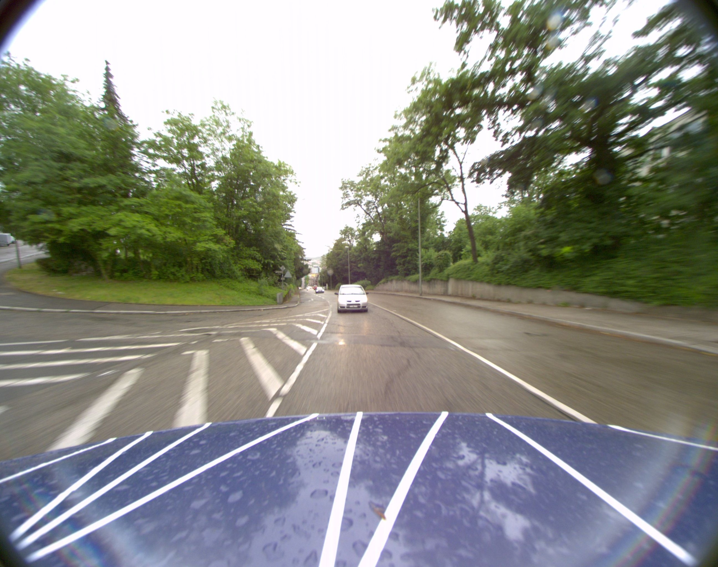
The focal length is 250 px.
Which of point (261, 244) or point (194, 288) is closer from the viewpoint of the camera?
point (194, 288)

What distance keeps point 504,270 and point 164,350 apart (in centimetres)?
1563

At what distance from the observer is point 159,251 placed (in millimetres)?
18140

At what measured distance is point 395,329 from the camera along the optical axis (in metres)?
8.80

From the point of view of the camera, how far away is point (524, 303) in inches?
515

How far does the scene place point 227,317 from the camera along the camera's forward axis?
13265 mm

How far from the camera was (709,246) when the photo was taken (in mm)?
7638

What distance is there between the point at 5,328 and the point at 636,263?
2218cm

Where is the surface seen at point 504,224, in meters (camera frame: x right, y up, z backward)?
(13.19, 5.63, -23.02)

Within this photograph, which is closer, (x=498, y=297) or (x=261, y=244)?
(x=498, y=297)

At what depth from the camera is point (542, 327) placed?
810 centimetres

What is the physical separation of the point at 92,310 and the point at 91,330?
4589 millimetres

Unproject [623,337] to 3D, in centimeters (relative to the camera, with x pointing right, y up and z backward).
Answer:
(642, -126, -616)

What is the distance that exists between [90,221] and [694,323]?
26.1m

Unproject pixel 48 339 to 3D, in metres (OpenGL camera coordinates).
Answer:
(-9.53, -1.63, -7.70)

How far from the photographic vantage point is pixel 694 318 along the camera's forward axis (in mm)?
6985

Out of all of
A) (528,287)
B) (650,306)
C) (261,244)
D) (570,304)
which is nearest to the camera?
(650,306)

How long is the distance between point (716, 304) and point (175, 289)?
24704 millimetres

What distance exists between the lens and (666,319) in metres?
7.64

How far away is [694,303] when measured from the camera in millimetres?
6925

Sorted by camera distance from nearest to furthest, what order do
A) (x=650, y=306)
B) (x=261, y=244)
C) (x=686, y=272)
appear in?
1. (x=686, y=272)
2. (x=650, y=306)
3. (x=261, y=244)

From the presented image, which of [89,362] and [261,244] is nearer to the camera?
[89,362]

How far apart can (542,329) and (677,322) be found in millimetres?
3528
